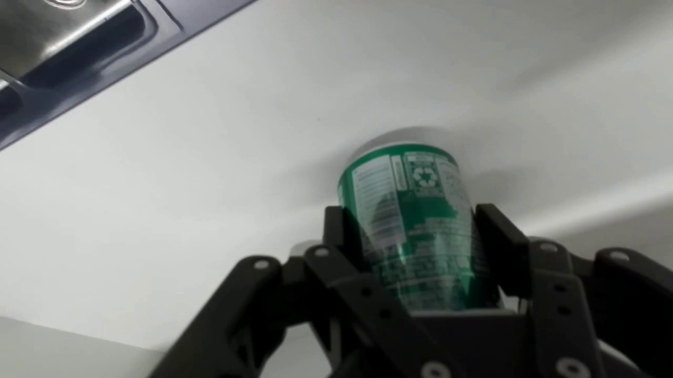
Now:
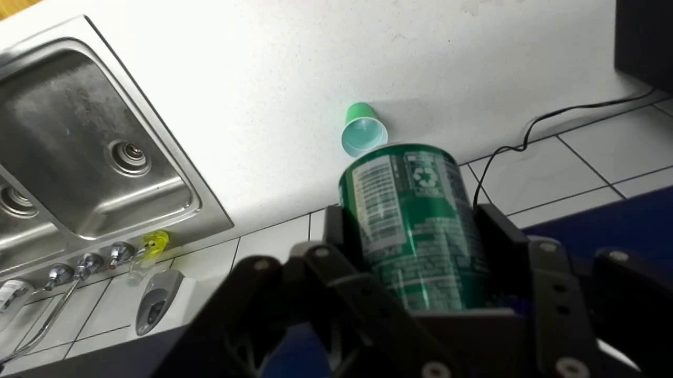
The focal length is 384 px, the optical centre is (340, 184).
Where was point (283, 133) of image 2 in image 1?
out of view
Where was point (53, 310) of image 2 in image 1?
hidden
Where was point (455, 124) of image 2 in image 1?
out of view
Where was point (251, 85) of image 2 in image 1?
out of view
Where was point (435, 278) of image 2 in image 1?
moved
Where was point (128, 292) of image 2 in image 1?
hidden
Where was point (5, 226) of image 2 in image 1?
out of view
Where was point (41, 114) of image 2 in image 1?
out of view
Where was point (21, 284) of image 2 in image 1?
out of view
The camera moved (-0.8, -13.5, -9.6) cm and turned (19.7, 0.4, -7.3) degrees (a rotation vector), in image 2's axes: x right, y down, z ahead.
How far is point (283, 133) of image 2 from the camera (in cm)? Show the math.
Same point in image 1: out of view, so can't triangulate
Depth ≈ 85.4 cm
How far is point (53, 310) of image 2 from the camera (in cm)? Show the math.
Same point in image 1: hidden, so can't triangulate
Depth ≈ 100.7 cm
